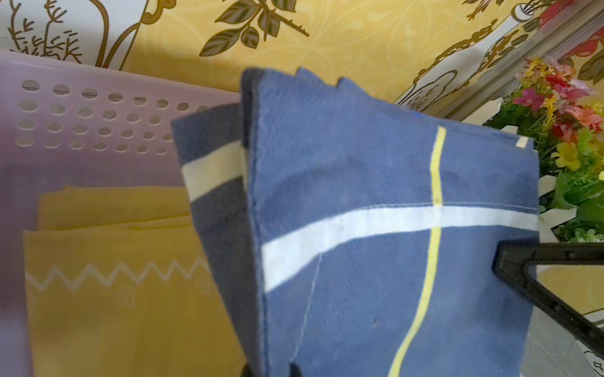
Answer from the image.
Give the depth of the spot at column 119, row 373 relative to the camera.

187 millimeters

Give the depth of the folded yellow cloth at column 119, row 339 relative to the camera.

195 millimeters

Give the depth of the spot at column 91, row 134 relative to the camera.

232 millimeters

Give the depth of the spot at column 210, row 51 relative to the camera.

358 millimeters

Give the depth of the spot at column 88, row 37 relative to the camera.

285 millimeters

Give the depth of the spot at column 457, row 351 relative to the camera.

202 millimeters

